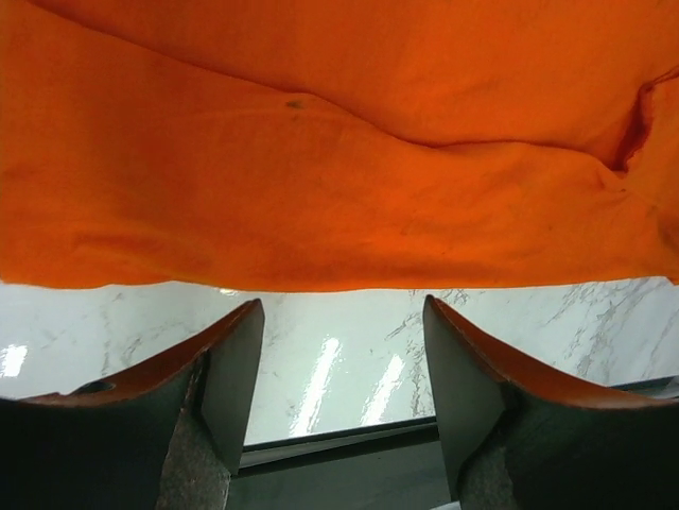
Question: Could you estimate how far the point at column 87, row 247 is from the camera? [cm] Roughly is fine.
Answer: I'd estimate 18 cm.

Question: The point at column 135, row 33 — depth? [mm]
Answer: Approximately 151 mm.

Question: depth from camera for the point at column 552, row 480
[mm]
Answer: The depth is 61 mm.

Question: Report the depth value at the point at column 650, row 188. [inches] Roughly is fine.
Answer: Looks like 14 in.

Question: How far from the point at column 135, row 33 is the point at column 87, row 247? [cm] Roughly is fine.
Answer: Roughly 9 cm.

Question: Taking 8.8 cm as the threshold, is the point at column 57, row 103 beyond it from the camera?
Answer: Yes.

